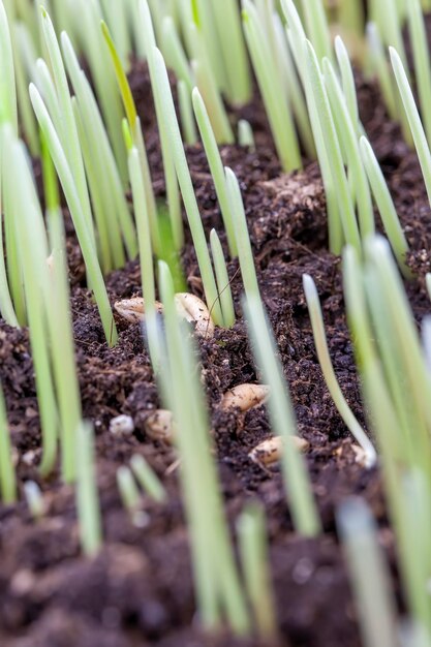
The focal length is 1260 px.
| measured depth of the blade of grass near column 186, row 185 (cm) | 15.7 |
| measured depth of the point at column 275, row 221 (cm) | 17.8 |
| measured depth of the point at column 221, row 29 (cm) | 20.9 |
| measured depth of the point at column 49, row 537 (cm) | 12.4 |
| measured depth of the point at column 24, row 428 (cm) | 14.1 |
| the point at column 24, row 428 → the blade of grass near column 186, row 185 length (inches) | 1.5 |
